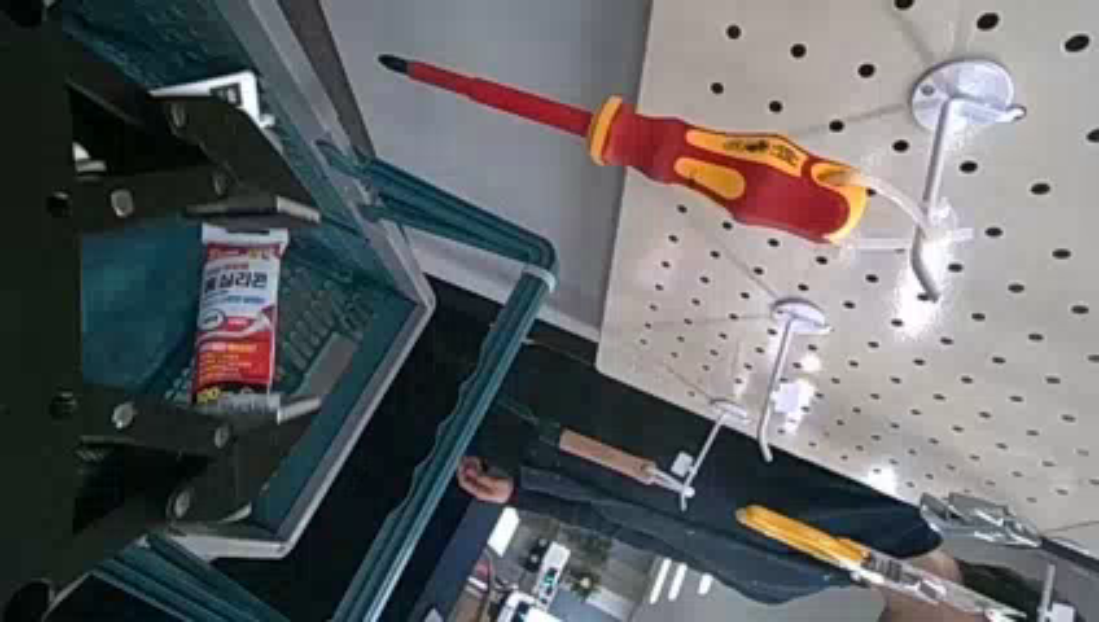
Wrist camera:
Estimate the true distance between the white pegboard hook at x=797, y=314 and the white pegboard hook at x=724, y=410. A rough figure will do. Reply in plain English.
Around 18 cm.

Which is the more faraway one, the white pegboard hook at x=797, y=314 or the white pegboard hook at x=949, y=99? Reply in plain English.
The more distant is the white pegboard hook at x=797, y=314.

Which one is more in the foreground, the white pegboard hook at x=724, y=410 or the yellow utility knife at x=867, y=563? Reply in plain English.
The yellow utility knife, by the look of it.

